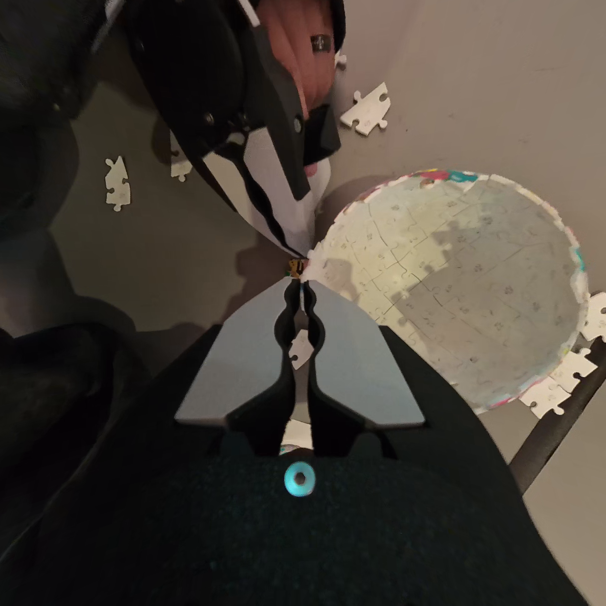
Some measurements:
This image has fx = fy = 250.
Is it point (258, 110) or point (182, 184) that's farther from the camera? point (182, 184)
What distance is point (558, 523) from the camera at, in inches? around 8.7in
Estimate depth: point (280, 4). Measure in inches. around 4.8in
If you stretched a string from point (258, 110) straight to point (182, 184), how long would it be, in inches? around 5.3in
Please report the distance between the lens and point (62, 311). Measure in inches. around 10.2in
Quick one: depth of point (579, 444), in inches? around 8.3in
